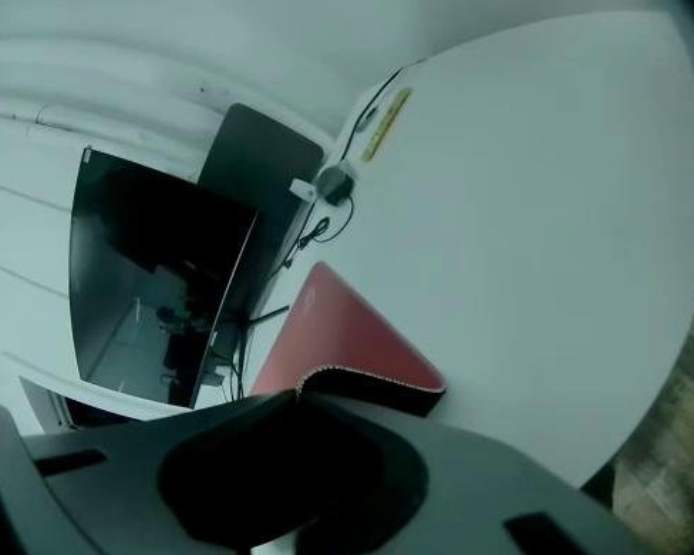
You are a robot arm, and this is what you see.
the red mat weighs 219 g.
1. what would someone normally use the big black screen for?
it's normally used for displaying video or images from a computer or other device.
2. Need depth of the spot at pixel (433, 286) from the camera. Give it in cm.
19.1 cm
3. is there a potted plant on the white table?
no, i don't see a potted plant on the table.
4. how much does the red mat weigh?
the red mat weighs 219 g.
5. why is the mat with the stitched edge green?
it's actually red, not green.
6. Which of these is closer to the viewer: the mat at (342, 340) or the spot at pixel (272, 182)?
the mat at (342, 340)
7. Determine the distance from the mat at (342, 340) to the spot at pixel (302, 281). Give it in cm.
17.9 cm
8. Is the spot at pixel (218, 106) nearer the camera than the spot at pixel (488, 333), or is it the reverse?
the spot at pixel (488, 333)
